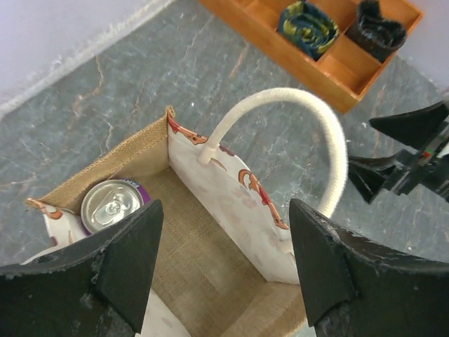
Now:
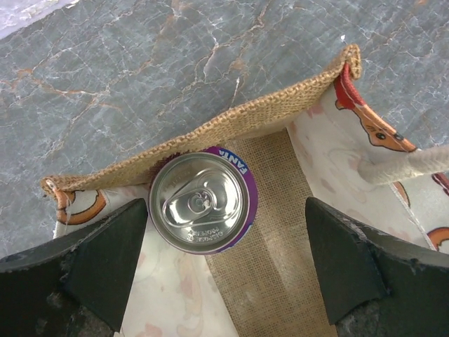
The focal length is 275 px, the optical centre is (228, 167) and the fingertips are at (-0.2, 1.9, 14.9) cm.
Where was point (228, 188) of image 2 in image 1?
[130, 197]
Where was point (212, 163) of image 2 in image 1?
[117, 186]
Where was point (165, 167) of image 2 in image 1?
[90, 191]
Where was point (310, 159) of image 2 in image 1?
[186, 176]
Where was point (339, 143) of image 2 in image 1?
[189, 154]
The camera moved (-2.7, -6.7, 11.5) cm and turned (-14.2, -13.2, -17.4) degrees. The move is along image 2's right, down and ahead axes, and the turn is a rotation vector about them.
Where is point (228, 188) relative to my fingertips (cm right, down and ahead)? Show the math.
Match in image 1: (130, 197)
Lens distortion: small
Corrected for the turn = (130, 197) rotated by (14.2, 13.2, 17.4) degrees = (201, 109)
Shift in y = 109 - 188 = -79 px
Pixels from centre = 109 - 167 = -58 px
Depth = (focal length · move down - pixels from centre · move ahead) / shift = (275 · (-6.7) - (-58) · 11.5) / (-79) = (-1842.5 - (-667)) / (-79) = -1175.5 / (-79) = 14.9 cm
Right of the camera = (x - centre x) · depth / focal length = (228 - 228) · 14.9 / 275 = 0.0 cm
Down from the camera = (y - centre y) · depth / focal length = (188 - 167) · 14.9 / 275 = 1.1 cm
Offset = (right, down, depth) - fingertips = (0.0, 1.1, 14.9) - (-0.2, 1.9, 14.9) = (0.2, -0.8, 0.0) cm
Between the fingers? maybe
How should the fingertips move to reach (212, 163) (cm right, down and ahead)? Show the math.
Match in image 1: (117, 186)
Lens distortion: small
Corrected for the turn = (117, 186) rotated by (14.2, 13.2, 17.4) degrees = (193, 95)
Shift in y = 95 - 163 = -68 px
Pixels from centre = 95 - 167 = -72 px
Depth = (focal length · move down - pixels from centre · move ahead) / shift = (275 · (-6.7) - (-72) · 11.5) / (-68) = (-1842.5 - (-828)) / (-68) = -1014.5 / (-68) = 14.9 cm
Right of the camera = (x - centre x) · depth / focal length = (212 - 228) · 14.9 / 275 = -0.9 cm
Down from the camera = (y - centre y) · depth / focal length = (163 - 167) · 14.9 / 275 = -0.2 cm
Offset = (right, down, depth) - fingertips = (-0.9, -0.2, 14.9) - (-0.2, 1.9, 14.9) = (-0.7, -2.1, 0.0) cm
Between the fingers? no
